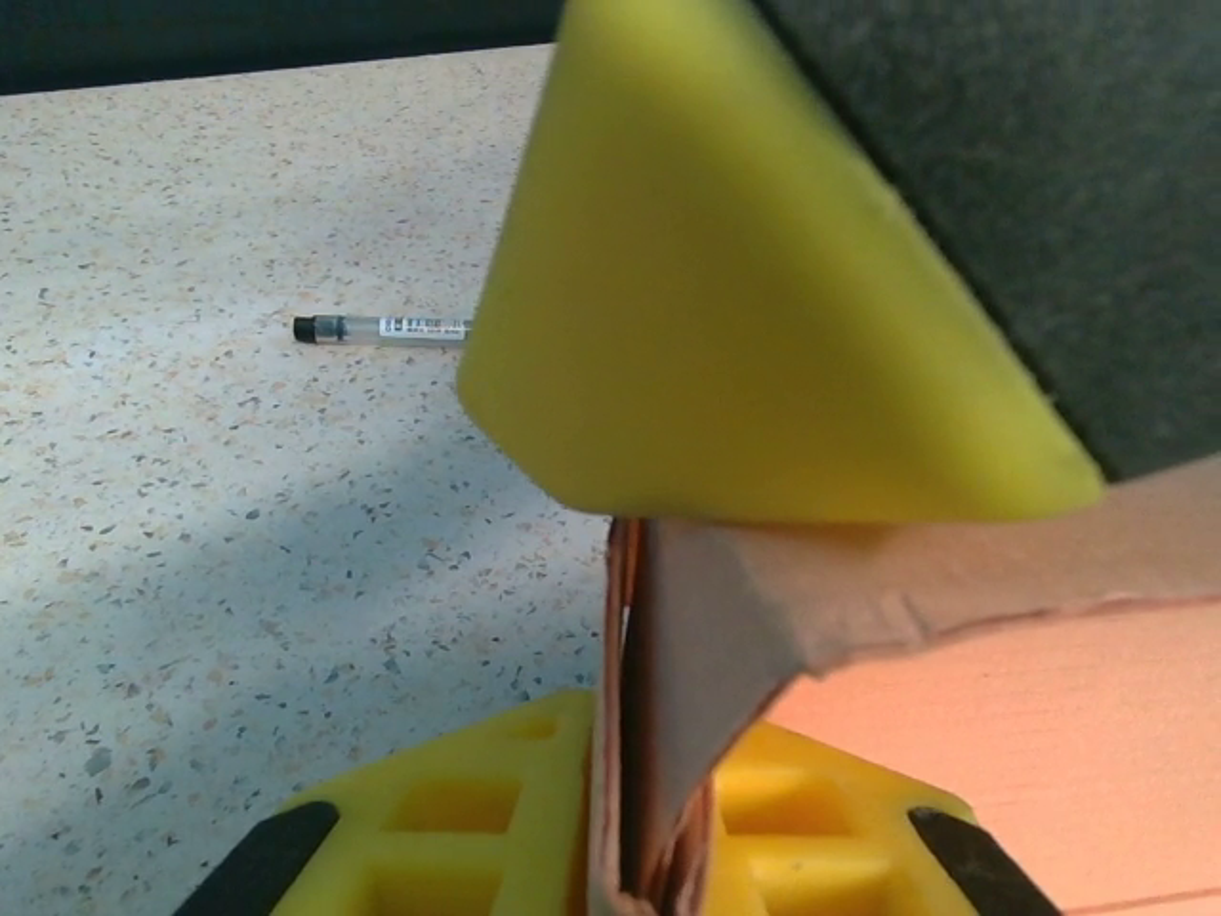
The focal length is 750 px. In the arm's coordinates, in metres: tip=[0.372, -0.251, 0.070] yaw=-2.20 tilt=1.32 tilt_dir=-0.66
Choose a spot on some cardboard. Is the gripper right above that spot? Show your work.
Cardboard: at (722, 611)
Where the gripper would land: (577, 892)
Offset right in the image ≈ 0.000 m
Offset up in the image ≈ -0.017 m (measured parallel to the ground, though from here the point appears above the landing spot)
Image right, in the arm's axes = (cos(yaw), sin(yaw)) = (cos(-2.20), sin(-2.20)) = (-0.589, -0.808)
Image up, in the arm's axes = (-sin(yaw), cos(yaw)) = (0.808, -0.589)
Move = offset right × image right + offset up × image up = 0.000 × (-0.589, -0.808) + (-0.017) × (0.808, -0.589) = (-0.014, 0.010) m
New position = tip + move = (0.372, -0.251) + (-0.014, 0.010) = (0.358, -0.241) m
Length of the move = √((-0.014)² + 0.010²) = 0.017 m
Lined up (within 0.02 m)? 0.017 < 0.02, so yes
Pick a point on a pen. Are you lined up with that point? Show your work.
Pen: at (325, 329)
Where the gripper would land: (577, 892)
Offset right in the image ≈ -0.087 m
Offset up in the image ≈ 0.150 m
Image right, in the arm's axes = (cos(yaw), sin(yaw)) = (cos(-2.20), sin(-2.20)) = (-0.589, -0.808)
Image up, in the arm's axes = (-sin(yaw), cos(yaw)) = (0.808, -0.589)
Move = offset right × image right + offset up × image up = -0.087 × (-0.589, -0.808) + 0.150 × (0.808, -0.589) = (0.172, -0.018) m
New position = tip + move = (0.372, -0.251) + (0.172, -0.018) = (0.544, -0.269) m
Length of the move = √(0.172² + (-0.018)²) = 0.173 m
Lined up (within 0.02 m)? 0.173 ≥ 0.02, so no
